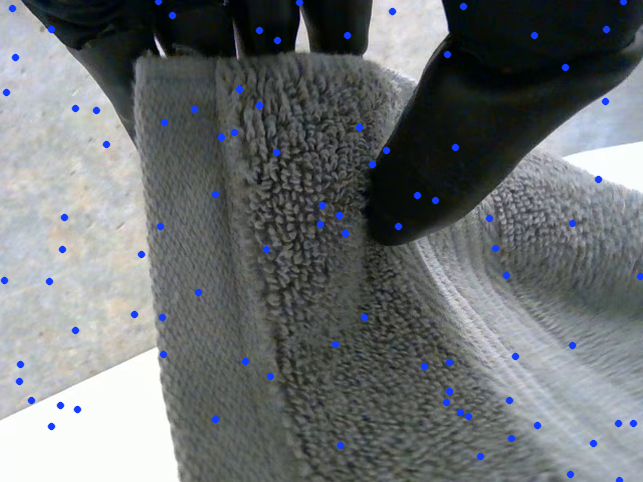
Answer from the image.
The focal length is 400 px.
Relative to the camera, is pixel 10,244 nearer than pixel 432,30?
yes
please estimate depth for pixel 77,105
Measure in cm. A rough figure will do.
47
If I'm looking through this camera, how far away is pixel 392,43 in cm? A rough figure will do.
69
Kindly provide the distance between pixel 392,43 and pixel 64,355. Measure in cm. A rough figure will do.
69
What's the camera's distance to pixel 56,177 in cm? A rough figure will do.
46
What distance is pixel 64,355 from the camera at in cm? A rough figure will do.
48
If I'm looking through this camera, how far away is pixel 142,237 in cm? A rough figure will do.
51
